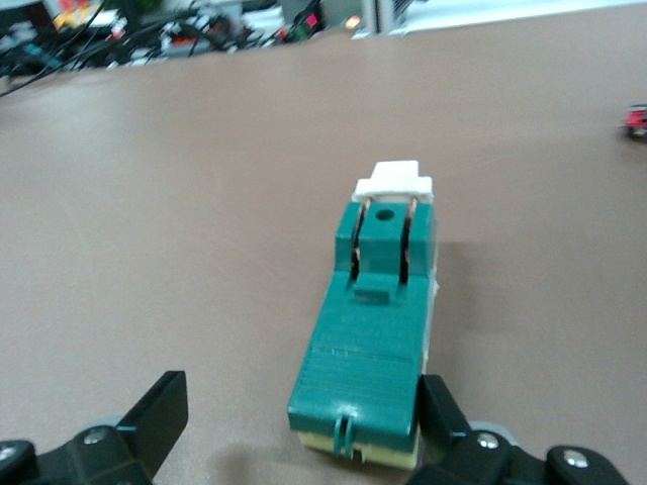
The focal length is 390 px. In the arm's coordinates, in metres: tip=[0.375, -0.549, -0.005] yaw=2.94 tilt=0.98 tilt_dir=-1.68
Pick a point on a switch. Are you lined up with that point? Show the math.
Switch: at (379, 332)
Spot straight below the gripper: (304, 401)
Gap right in the image ≈ 0.035 m
Gap up in the image ≈ 0.008 m
Image right, in the arm's axes = (cos(yaw), sin(yaw)) = (cos(2.94), sin(2.94)) = (-0.980, 0.200)
Image up, in the arm's axes = (-sin(yaw), cos(yaw)) = (-0.200, -0.980)
Move = gap right * image right + gap up * image up = 0.035 * (-0.980, 0.200) + 0.008 * (-0.200, -0.980) = (-0.036, -0.001) m
Goal = tip + move = (0.375, -0.549) + (-0.036, -0.001) = (0.339, -0.550) m
Length of the move = sqrt((-0.036)^2 + (-0.001)^2) = 0.036 m
Lined up (within 0.02 m)? 0.036 >= 0.02, so no
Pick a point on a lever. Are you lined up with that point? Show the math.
Lever: at (394, 179)
Spot straight below the gripper: (304, 401)
Gap right in the image ≈ 0.053 m
Gap up in the image ≈ 0.088 m
Image right, in the arm's axes = (cos(yaw), sin(yaw)) = (cos(2.94), sin(2.94)) = (-0.980, 0.200)
Image up, in the arm's axes = (-sin(yaw), cos(yaw)) = (-0.200, -0.980)
Move = gap right * image right + gap up * image up = 0.053 * (-0.980, 0.200) + 0.088 * (-0.200, -0.980) = (-0.070, -0.076) m
Goal = tip + move = (0.375, -0.549) + (-0.070, -0.076) = (0.305, -0.625) m
Length of the move = sqrt((-0.070)^2 + (-0.076)^2) = 0.103 m
Lined up (within 0.02 m)? 0.103 >= 0.02, so no
